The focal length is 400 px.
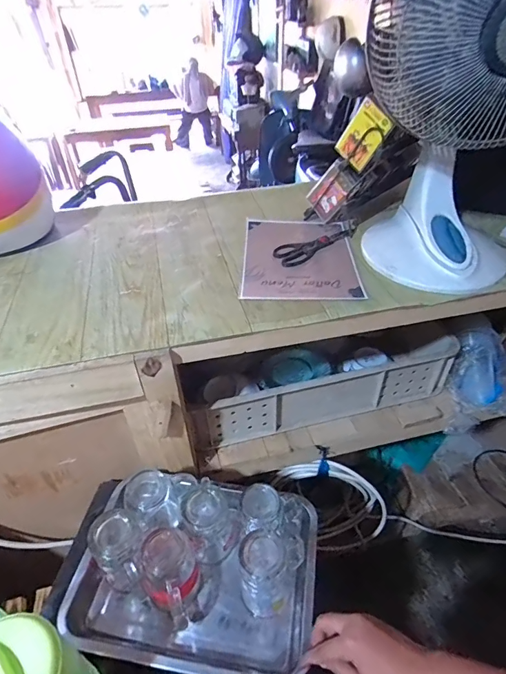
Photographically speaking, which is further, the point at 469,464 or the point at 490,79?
the point at 469,464

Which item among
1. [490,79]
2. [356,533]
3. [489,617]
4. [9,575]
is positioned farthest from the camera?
[489,617]

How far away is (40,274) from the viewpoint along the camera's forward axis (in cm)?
75.8

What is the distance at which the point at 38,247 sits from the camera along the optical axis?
0.833 m

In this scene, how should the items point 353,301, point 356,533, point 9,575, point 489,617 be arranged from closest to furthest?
point 353,301 < point 9,575 < point 356,533 < point 489,617

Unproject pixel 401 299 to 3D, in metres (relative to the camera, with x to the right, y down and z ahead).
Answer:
(0.248, -0.063, 0.669)

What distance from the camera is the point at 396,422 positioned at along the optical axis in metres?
0.895

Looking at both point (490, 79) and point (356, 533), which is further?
point (356, 533)

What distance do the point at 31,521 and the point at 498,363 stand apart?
1022 mm

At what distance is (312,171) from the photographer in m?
2.642

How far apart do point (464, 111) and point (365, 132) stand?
0.171 m

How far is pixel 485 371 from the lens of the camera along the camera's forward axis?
87.9 cm

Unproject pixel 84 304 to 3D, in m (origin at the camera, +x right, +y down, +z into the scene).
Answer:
(-0.285, -0.055, 0.678)

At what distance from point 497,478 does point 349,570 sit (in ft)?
1.914

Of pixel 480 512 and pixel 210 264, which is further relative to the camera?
pixel 480 512

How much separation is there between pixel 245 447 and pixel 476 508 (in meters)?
0.907

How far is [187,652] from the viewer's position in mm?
555

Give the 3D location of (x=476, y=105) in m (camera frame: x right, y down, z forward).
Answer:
(0.310, -0.321, 0.557)

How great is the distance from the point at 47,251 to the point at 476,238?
838mm

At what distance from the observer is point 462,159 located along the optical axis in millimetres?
1388

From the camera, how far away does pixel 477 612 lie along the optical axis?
123.2 centimetres

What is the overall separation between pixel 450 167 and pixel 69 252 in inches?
29.36

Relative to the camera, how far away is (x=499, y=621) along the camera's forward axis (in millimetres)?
1221
